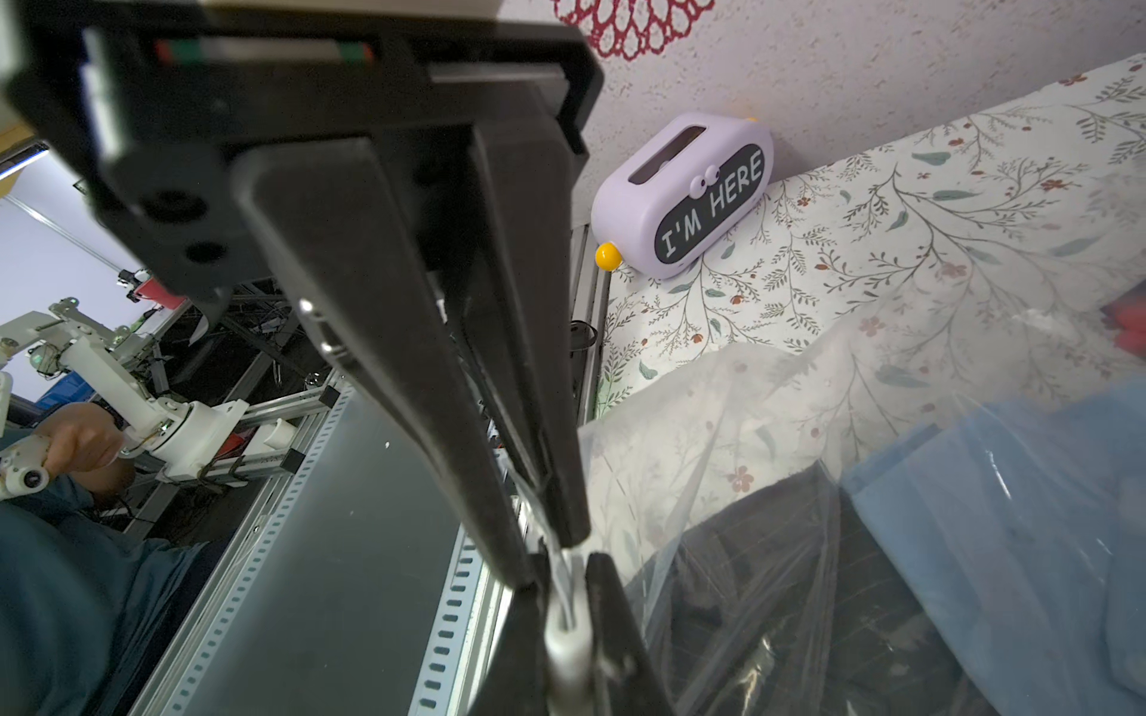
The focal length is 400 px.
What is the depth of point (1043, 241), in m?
0.307
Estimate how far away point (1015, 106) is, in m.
0.390
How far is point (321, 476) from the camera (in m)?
0.594
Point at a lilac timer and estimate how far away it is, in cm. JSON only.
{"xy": [686, 187], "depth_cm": 41.8}
